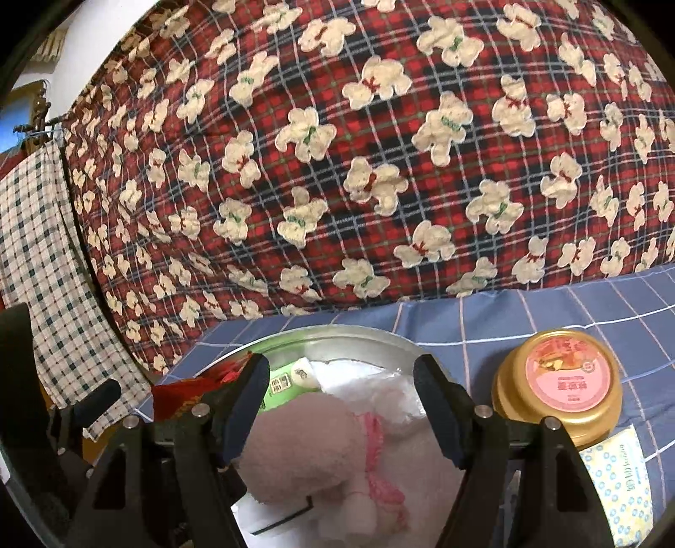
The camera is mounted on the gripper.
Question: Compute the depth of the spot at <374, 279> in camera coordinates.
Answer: 0.350 m

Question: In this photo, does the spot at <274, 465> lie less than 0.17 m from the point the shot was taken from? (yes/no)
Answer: Yes

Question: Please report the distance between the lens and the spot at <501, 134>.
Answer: 0.209 m

